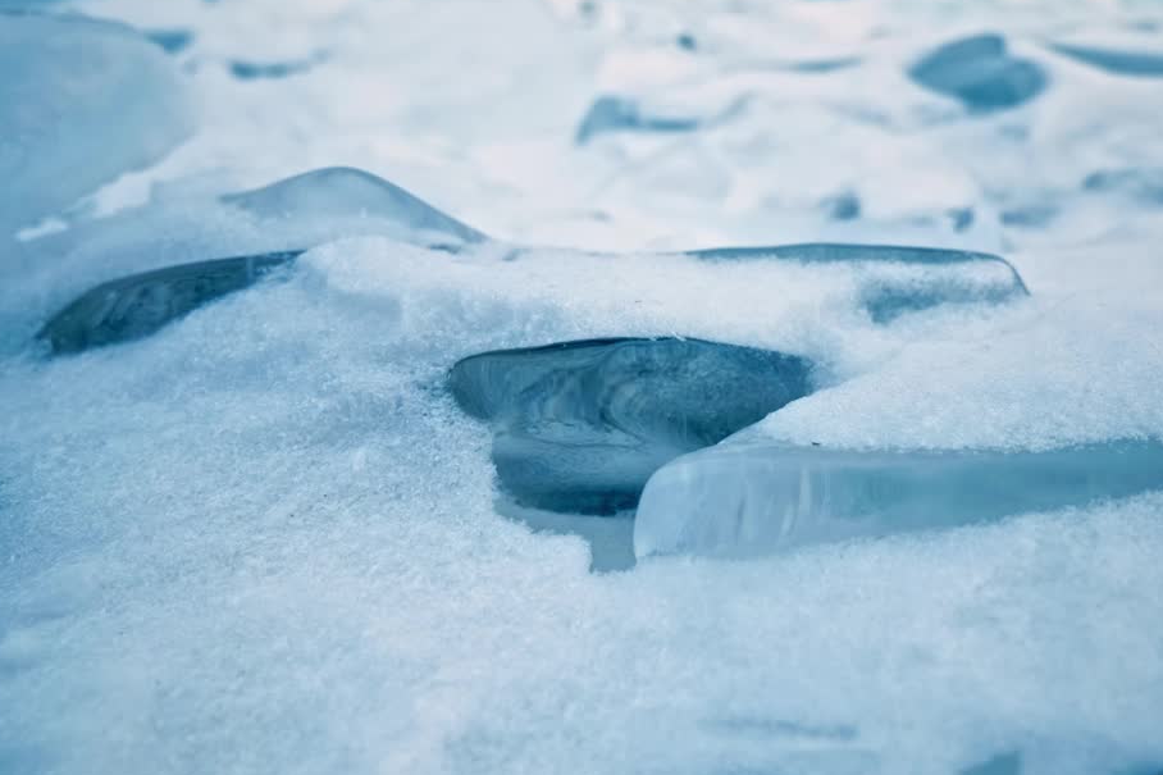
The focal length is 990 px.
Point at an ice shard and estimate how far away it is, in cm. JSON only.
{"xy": [614, 410], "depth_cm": 58.3}
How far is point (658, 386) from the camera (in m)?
0.584
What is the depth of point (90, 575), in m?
0.503
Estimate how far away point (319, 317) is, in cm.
66.4
